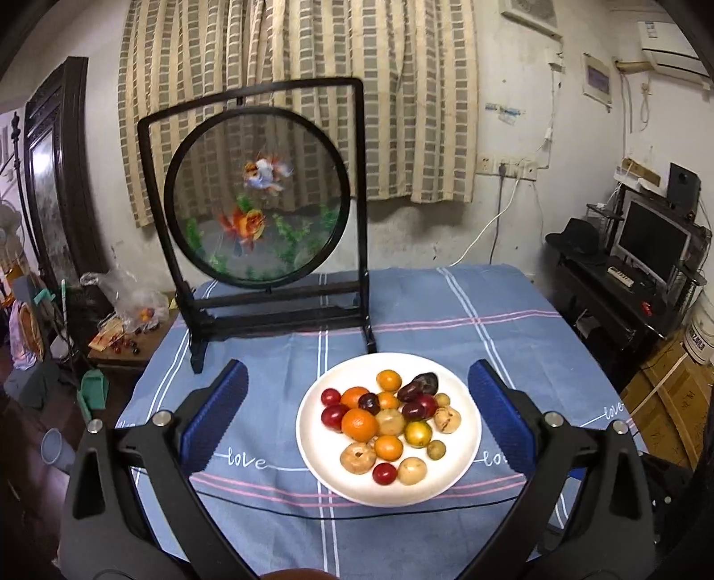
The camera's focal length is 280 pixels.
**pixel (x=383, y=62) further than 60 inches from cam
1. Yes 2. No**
2. No

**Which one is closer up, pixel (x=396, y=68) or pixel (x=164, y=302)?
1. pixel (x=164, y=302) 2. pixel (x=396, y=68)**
2. pixel (x=396, y=68)

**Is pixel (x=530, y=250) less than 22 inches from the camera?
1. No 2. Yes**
1. No

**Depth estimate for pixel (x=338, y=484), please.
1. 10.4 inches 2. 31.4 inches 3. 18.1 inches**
1. 10.4 inches

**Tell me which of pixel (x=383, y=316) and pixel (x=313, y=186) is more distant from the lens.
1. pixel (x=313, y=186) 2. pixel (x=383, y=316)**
2. pixel (x=383, y=316)

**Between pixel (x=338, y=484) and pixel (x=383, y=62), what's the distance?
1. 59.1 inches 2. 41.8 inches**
2. 41.8 inches

